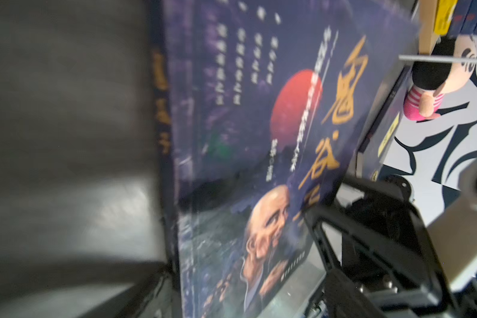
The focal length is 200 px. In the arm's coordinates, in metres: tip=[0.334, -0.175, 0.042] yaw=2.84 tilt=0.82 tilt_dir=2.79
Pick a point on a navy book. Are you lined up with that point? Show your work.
Navy book: at (270, 69)
Going straight down, the gripper lands at: (218, 257)
Error right in the image ≈ 0.023 m
Error up in the image ≈ 0.084 m
Image right, in the arm's axes = (cos(yaw), sin(yaw)) = (cos(2.84), sin(2.84)) = (-0.955, 0.297)
Image up, in the arm's axes = (-sin(yaw), cos(yaw)) = (-0.297, -0.955)
Move = error right * image right + error up * image up = 0.023 * (-0.955, 0.297) + 0.084 * (-0.297, -0.955) = (-0.047, -0.073) m
Goal = tip + move = (0.334, -0.175) + (-0.047, -0.073) = (0.287, -0.248) m
Length of the move = sqrt((-0.047)^2 + (-0.073)^2) = 0.087 m
Lined up (within 0.02 m)? 0.087 >= 0.02, so no
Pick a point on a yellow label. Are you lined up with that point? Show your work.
Yellow label: at (440, 30)
Going straight down, the gripper lands at: (218, 257)
Error right in the image ≈ 0.257 m
Error up in the image ≈ 0.105 m
Image right, in the arm's axes = (cos(yaw), sin(yaw)) = (cos(2.84), sin(2.84)) = (-0.955, 0.297)
Image up, in the arm's axes = (-sin(yaw), cos(yaw)) = (-0.297, -0.955)
Move = error right * image right + error up * image up = 0.257 * (-0.955, 0.297) + 0.105 * (-0.297, -0.955) = (-0.277, -0.024) m
Goal = tip + move = (0.334, -0.175) + (-0.277, -0.024) = (0.057, -0.199) m
Length of the move = sqrt((-0.277)^2 + (-0.024)^2) = 0.278 m
Lined up (within 0.02 m)? 0.278 >= 0.02, so no
